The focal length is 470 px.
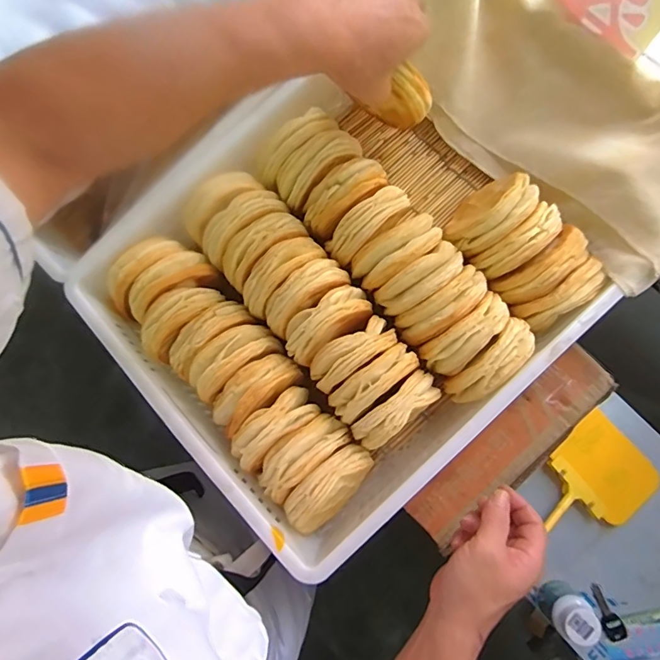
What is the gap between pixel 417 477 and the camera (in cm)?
46.4

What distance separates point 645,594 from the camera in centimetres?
62.0

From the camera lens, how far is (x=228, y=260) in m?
0.53

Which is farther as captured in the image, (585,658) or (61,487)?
(585,658)

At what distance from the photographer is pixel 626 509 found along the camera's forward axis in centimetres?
62.7

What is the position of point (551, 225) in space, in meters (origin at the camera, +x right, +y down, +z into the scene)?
(0.238, -0.113, 0.504)

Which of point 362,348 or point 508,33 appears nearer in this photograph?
point 362,348

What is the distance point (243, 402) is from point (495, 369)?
0.857ft

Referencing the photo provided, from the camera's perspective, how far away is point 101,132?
30.1 centimetres

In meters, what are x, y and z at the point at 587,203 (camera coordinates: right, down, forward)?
(0.284, -0.139, 0.517)

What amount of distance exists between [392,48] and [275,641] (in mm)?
687

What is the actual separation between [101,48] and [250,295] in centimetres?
28.0

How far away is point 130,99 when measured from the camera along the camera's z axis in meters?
0.30

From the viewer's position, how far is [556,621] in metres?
0.59

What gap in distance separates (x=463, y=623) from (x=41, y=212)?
45.8cm

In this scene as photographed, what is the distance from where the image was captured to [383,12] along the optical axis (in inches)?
14.87

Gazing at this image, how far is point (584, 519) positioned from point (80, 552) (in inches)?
24.99

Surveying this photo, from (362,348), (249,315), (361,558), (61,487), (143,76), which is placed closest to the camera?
(61,487)

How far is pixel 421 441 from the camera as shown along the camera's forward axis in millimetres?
575

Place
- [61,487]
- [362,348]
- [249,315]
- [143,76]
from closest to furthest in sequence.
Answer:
[61,487] → [143,76] → [362,348] → [249,315]

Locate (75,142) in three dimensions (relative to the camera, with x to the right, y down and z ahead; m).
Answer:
(-0.160, -0.118, 0.295)

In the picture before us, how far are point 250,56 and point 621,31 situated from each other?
1.430 ft

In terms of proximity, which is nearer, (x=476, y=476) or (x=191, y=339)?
(x=191, y=339)
